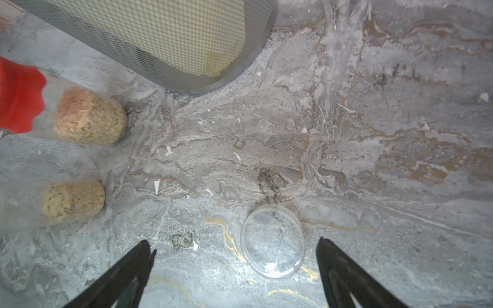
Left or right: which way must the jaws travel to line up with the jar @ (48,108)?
For the jar @ (48,108), it's left.
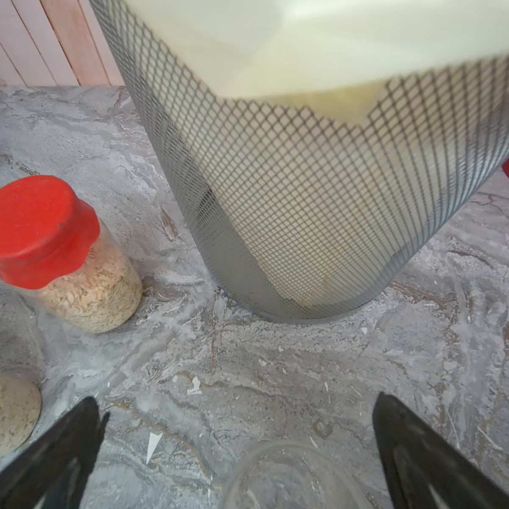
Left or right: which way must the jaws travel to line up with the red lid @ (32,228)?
For the red lid @ (32,228), it's left.
